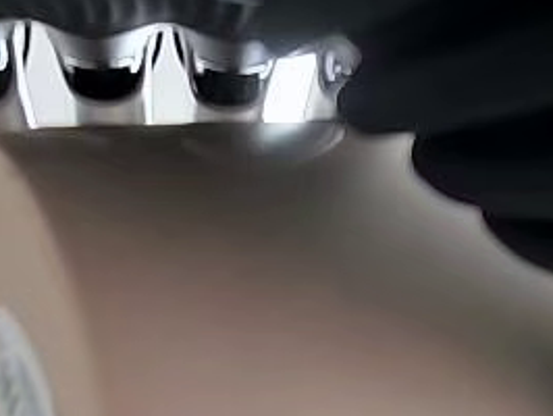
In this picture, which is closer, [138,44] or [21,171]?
[21,171]

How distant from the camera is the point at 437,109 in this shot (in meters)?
0.068

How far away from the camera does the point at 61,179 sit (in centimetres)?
8.0

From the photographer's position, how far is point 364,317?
0.084m

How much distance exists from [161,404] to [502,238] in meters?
0.043

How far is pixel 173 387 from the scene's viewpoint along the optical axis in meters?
0.070

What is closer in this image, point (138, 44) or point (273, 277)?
point (273, 277)

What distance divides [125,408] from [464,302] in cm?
4.9

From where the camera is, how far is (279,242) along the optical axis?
85mm

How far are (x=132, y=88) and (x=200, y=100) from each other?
1.3cm

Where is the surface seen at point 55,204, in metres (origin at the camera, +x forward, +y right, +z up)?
(0.077, -0.026, 0.000)

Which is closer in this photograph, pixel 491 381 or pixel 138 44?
pixel 491 381

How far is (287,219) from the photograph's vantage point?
88 mm

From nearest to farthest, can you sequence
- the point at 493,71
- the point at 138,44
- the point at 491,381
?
the point at 493,71 → the point at 491,381 → the point at 138,44

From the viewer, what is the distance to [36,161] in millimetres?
82

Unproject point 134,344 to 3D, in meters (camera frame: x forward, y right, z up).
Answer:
(0.070, -0.016, -0.015)

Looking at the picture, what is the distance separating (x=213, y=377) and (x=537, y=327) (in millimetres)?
47

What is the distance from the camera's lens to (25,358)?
0.082m

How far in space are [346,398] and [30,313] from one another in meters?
0.042

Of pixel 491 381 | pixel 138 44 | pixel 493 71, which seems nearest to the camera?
pixel 493 71

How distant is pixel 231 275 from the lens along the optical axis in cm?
8.0

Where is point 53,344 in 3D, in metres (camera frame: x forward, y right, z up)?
(0.075, -0.027, -0.016)
